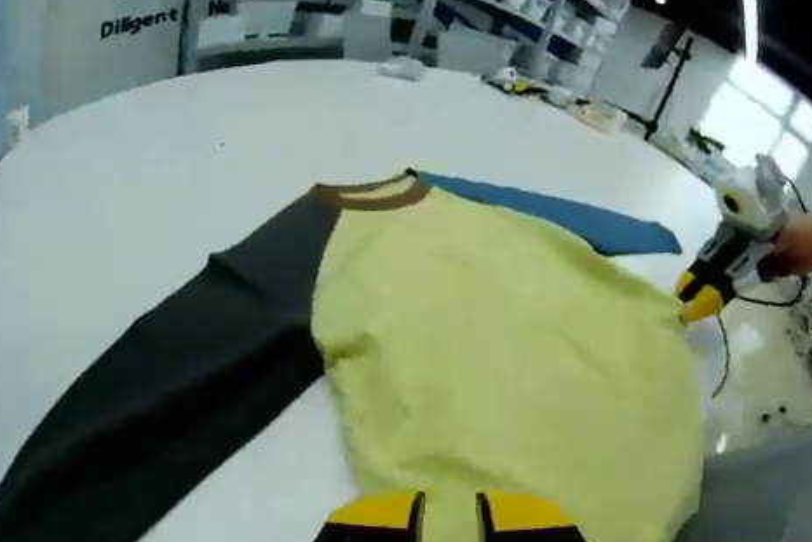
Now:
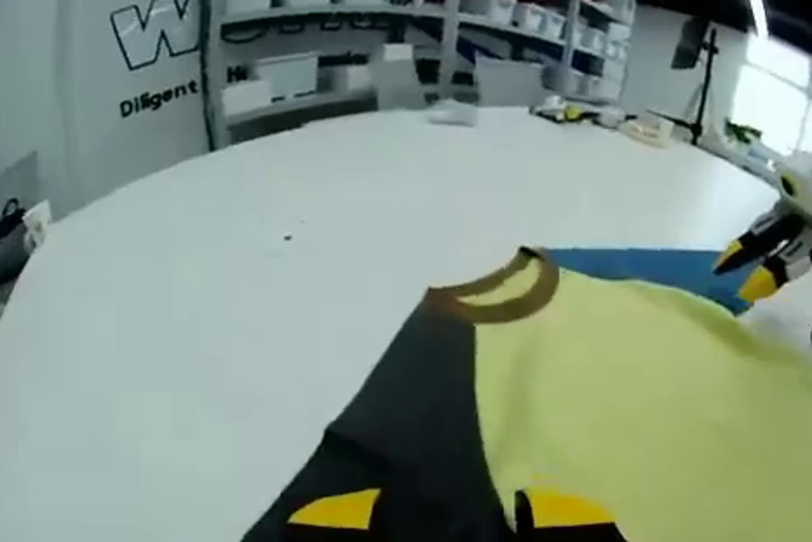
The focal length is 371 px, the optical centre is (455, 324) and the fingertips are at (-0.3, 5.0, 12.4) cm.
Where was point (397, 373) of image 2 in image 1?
[273, 232]
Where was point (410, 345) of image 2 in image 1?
[289, 217]
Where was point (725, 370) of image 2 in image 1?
[569, 284]
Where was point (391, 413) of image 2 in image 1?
[260, 254]
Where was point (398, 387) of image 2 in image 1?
[271, 241]
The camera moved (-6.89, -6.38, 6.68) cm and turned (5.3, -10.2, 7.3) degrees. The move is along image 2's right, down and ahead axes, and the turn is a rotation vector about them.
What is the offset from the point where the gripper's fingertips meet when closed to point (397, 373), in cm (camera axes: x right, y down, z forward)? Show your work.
Same point in image 1: (273, 232)
Lens distortion: too large to triangulate
Estimated depth ≈ 23.3 cm
Right of the camera = (x − centre x) × depth / focal length = (397 − 455) × 23.3 / 371 = -3.6 cm
Down from the camera = (y − centre y) × depth / focal length = (373 − 324) × 23.3 / 371 = 3.1 cm
Offset = (right, down, depth) − fingertips = (-3.6, 3.1, 23.3) − (-0.3, 5.0, 12.4) = (-3.3, -1.9, 10.9) cm
If I closed now, would that point be between the fingertips? no
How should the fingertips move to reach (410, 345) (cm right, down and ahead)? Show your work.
Same point in image 1: (289, 217)
Lens distortion: too large to triangulate
Estimated depth ≈ 25.2 cm
Right of the camera = (x − centre x) × depth / focal length = (410 − 455) × 25.2 / 371 = -3.1 cm
Down from the camera = (y − centre y) × depth / focal length = (345 − 324) × 25.2 / 371 = 1.4 cm
Offset = (right, down, depth) − fingertips = (-3.1, 1.4, 25.2) − (-0.3, 5.0, 12.4) = (-2.8, -3.6, 12.8) cm
If I closed now, would that point be between the fingertips? no
